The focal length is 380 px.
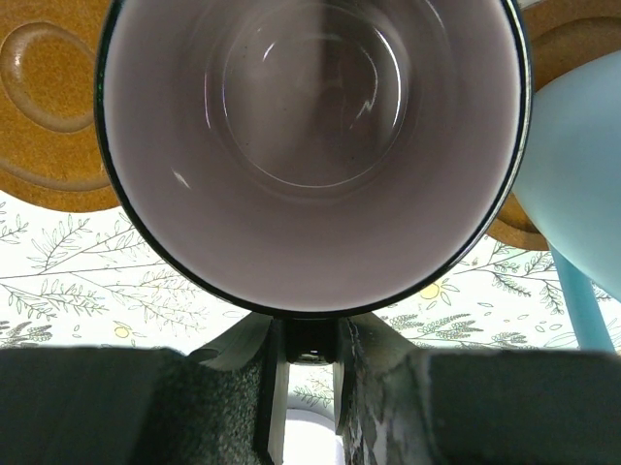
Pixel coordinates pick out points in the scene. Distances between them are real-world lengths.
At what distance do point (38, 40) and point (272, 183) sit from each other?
0.350ft

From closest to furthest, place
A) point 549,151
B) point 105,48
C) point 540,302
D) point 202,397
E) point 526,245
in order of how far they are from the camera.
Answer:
point 202,397 → point 105,48 → point 549,151 → point 526,245 → point 540,302

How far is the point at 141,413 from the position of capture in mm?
31

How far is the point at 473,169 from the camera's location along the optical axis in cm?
9.0

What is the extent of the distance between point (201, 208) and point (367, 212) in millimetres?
52

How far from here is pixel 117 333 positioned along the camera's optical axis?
0.686ft

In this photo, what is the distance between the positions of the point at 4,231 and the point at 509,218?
0.243 meters

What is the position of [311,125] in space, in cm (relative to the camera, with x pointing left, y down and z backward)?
(0.1, -4.4, -15.0)

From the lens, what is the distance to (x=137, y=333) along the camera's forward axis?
0.209 metres

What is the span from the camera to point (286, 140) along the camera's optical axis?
5.95 inches

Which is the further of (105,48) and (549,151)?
(549,151)

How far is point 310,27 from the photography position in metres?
0.138

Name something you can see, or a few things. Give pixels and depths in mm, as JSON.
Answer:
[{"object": "light blue cup", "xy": [582, 194], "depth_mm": 107}]

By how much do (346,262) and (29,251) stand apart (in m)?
0.173

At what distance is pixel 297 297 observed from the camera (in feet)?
0.316

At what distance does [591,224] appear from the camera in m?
0.104

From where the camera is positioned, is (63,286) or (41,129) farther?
(63,286)

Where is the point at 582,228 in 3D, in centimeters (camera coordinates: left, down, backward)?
(-7.8, -0.3, -10.9)
